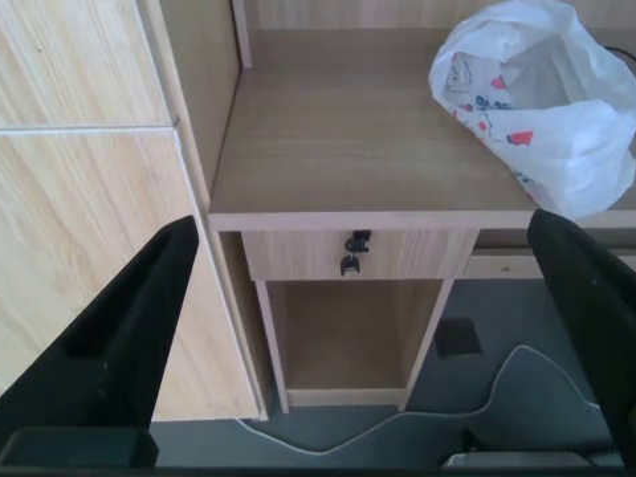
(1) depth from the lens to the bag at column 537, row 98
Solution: I'd say 61.0 centimeters.
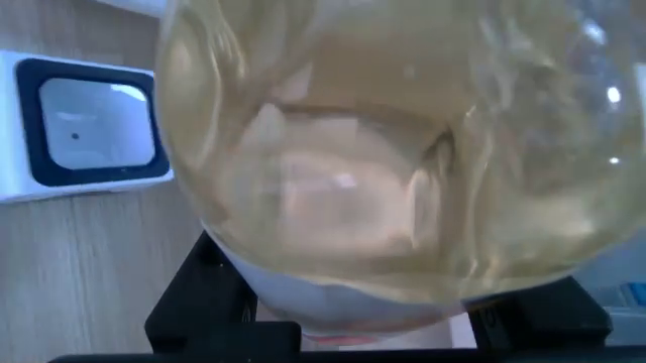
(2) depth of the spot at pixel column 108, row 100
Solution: I'd say 28.4 centimeters.
